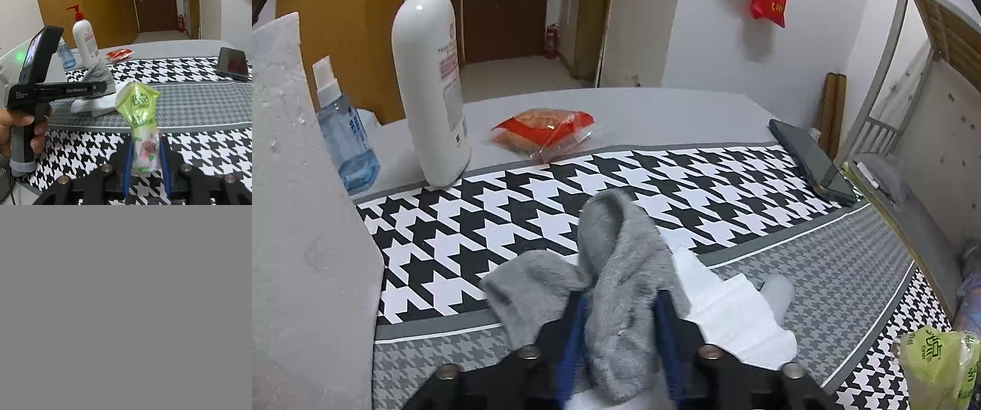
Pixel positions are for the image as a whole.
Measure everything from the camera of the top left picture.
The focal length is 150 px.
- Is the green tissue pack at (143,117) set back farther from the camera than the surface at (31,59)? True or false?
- False
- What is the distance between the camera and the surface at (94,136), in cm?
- 21.6cm
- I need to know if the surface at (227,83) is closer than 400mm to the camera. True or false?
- True
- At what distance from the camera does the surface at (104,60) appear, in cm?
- 45.1cm
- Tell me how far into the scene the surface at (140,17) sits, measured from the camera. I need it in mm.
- 3323mm
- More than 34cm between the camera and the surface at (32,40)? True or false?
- False
